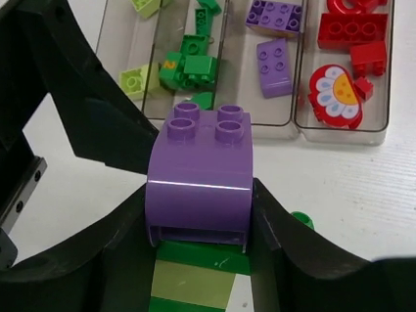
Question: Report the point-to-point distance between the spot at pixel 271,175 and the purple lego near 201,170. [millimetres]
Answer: Estimated: 292 millimetres.

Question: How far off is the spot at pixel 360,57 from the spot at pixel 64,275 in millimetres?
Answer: roughly 354 millimetres

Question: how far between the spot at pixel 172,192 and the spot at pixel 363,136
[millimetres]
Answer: Estimated: 275 millimetres.

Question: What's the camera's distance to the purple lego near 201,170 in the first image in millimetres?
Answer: Roughly 118 millimetres from the viewpoint.

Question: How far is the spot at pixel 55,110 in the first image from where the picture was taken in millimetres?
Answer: Looks like 531 millimetres.

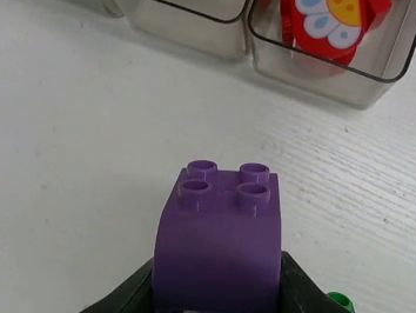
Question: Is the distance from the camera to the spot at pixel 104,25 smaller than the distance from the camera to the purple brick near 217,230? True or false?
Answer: False

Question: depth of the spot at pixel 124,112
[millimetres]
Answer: Looks like 290 millimetres.

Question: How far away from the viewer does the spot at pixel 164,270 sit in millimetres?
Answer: Its depth is about 115 millimetres.

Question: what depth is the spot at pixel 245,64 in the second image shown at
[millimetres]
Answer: Roughly 285 millimetres.

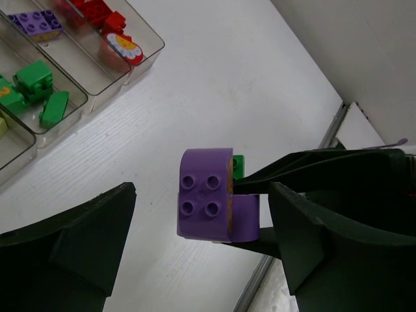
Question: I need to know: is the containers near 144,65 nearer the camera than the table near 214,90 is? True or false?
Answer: True

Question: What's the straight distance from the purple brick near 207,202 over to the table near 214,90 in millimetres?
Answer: My estimate is 400 millimetres.

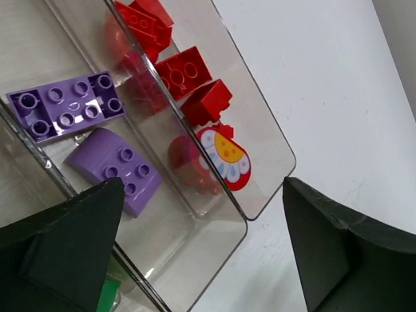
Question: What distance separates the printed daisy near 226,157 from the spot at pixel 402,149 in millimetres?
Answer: Roughly 470 millimetres.

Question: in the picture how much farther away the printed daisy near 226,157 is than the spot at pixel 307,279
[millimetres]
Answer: Approximately 138 millimetres.

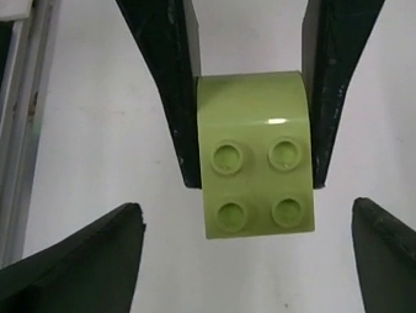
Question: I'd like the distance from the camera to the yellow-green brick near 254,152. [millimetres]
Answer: Roughly 139 millimetres.

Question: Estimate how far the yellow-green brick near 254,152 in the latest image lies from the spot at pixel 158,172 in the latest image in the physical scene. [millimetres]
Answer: roughly 295 millimetres

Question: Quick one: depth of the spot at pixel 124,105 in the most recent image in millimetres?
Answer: About 469 millimetres.

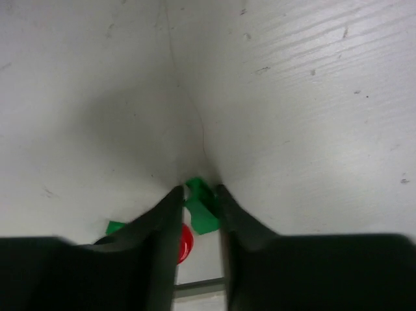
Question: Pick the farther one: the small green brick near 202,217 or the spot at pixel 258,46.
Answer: The small green brick near 202,217 is the farther one.

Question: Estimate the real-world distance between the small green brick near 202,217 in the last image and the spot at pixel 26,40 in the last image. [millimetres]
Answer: Roughly 114 millimetres.

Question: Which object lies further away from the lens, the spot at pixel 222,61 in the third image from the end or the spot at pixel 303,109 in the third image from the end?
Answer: It's the spot at pixel 303,109 in the third image from the end.

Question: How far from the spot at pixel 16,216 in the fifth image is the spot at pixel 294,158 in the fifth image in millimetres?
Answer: Roughly 365 millimetres in a straight line.

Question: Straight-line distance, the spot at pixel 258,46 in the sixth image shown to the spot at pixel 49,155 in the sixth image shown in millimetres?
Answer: 118 millimetres or so.

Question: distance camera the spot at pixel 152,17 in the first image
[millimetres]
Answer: It's roughly 499 millimetres from the lens.

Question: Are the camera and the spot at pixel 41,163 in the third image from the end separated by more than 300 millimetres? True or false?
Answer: False

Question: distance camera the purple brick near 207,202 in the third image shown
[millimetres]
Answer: About 148 millimetres.

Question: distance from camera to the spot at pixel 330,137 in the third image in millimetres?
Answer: That's 689 millimetres.

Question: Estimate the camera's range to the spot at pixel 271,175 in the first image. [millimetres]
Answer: 401 millimetres or so.

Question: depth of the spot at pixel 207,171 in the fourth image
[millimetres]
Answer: It's roughly 215 millimetres from the lens.

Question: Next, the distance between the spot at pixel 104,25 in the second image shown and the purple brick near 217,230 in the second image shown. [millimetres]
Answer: The distance is about 216 millimetres.

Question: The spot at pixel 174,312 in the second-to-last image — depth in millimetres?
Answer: Approximately 373 millimetres.

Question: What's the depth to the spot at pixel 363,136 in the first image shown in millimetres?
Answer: Roughly 345 millimetres from the viewpoint.

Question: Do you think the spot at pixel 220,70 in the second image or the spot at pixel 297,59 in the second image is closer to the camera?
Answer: Should be the spot at pixel 297,59 in the second image.

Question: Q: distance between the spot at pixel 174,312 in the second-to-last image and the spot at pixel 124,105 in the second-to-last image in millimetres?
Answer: Around 198 millimetres.

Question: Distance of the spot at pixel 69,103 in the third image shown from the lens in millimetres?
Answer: Maybe 357 millimetres.

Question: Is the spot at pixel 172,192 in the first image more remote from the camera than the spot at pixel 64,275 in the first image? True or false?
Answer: True

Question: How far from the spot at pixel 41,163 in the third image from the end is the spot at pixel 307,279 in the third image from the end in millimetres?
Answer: 126 millimetres

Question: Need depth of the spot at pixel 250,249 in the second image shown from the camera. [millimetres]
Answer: Approximately 114 millimetres.

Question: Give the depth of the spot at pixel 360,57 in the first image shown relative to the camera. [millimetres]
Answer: Around 355 millimetres.

